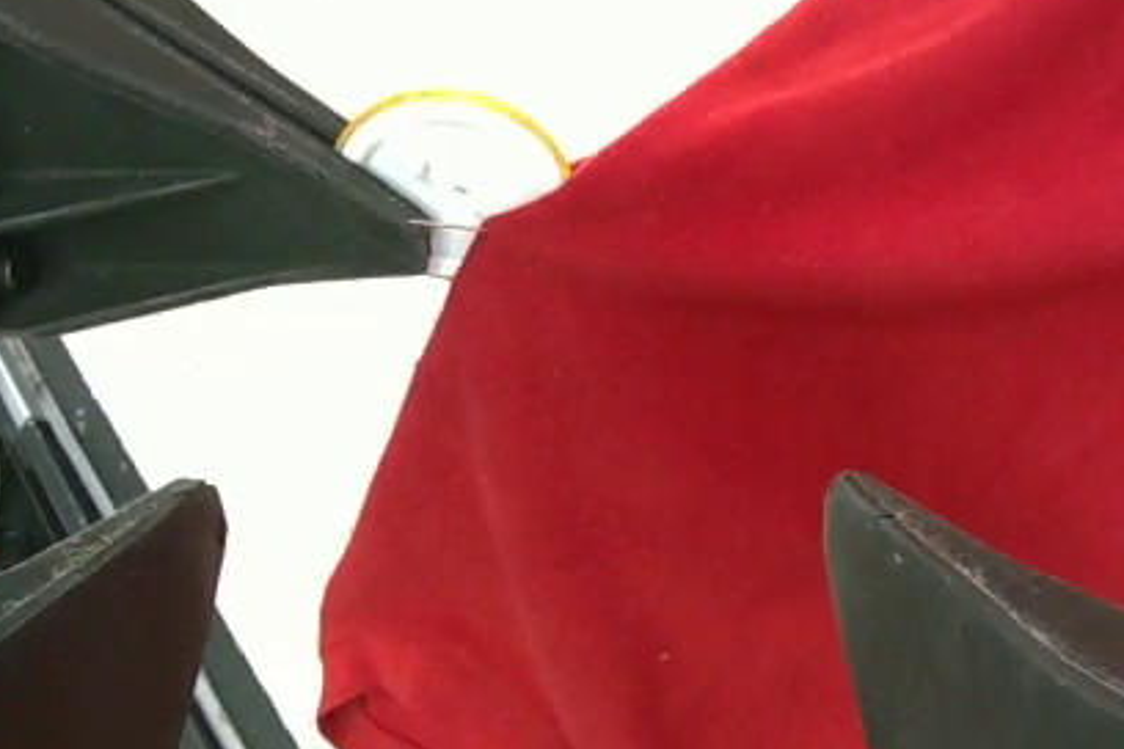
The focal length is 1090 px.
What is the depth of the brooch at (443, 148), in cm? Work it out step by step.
Physical size ≈ 2.6 cm
Endpoints: (398, 94), (497, 212)
Size in the image = √((497 - 398)² + (212 - 94)²) = 154 px
Depth = focal length · physical size / size in the image = 1090 · 2.6 / 154 = 18.4 cm
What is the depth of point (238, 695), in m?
0.412
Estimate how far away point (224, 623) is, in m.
0.423
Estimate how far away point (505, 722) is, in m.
0.336
